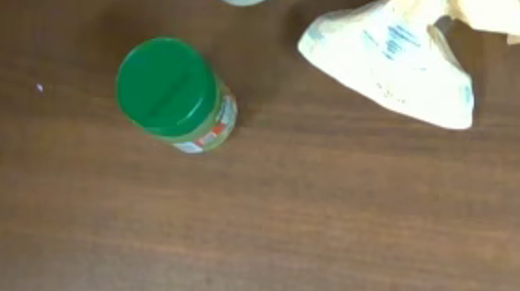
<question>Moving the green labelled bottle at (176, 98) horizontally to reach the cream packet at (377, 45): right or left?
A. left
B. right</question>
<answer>B</answer>
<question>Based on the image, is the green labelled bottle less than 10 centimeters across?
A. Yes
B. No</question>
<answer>A</answer>
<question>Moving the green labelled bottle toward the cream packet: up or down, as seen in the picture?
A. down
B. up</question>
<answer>B</answer>
